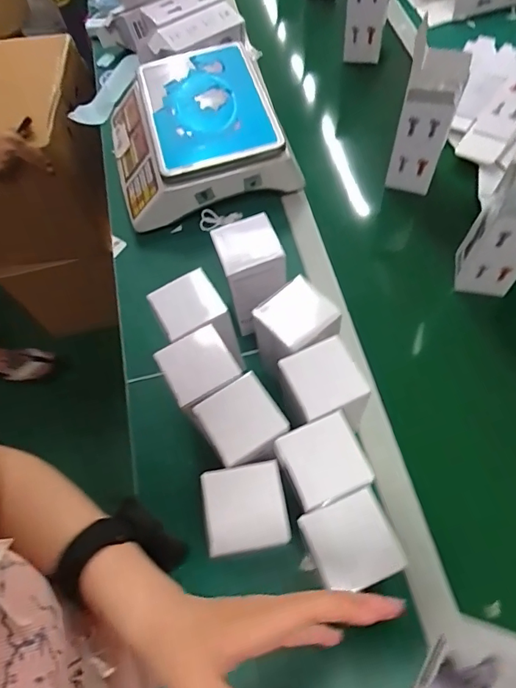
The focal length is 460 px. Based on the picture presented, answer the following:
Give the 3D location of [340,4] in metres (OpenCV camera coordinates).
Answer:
(0.188, -0.772, 1.042)

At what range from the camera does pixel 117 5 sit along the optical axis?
0.97 m

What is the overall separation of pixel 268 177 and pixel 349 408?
1.297 feet

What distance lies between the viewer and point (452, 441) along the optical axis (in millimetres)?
829

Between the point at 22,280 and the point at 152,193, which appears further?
the point at 22,280

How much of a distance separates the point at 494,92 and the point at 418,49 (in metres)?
0.30

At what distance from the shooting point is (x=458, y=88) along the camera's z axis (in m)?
0.64

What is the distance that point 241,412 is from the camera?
1.519ft

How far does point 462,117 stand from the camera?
0.80m

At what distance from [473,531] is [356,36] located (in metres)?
0.93

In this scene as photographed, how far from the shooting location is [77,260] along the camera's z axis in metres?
1.21

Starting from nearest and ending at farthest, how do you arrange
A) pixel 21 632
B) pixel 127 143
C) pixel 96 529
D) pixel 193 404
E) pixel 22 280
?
pixel 21 632 → pixel 96 529 → pixel 193 404 → pixel 127 143 → pixel 22 280

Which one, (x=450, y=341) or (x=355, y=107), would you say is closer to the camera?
(x=450, y=341)

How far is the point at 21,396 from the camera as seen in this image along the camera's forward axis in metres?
1.44

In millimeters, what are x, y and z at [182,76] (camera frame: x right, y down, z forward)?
(-129, -454, 778)

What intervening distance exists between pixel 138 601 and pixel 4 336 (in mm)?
1683

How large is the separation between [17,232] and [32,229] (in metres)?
0.05

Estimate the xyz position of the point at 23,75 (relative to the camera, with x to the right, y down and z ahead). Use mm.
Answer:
(-558, -638, 1091)

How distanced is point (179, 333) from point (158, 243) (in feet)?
1.08

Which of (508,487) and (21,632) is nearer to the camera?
(21,632)

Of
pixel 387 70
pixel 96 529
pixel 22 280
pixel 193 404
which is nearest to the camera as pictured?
pixel 96 529

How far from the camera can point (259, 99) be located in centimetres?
72.4

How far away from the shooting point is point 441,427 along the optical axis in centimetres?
85.9
